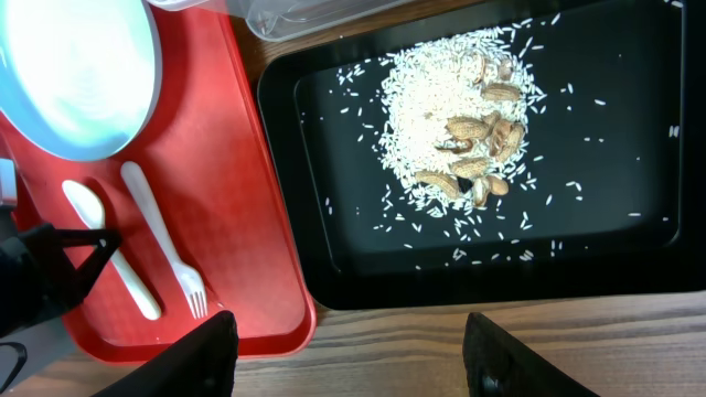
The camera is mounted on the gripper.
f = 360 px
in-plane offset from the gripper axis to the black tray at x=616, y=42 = Right: 16.2 cm, up: 6.7 cm
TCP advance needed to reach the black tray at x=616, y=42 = 16.6 cm
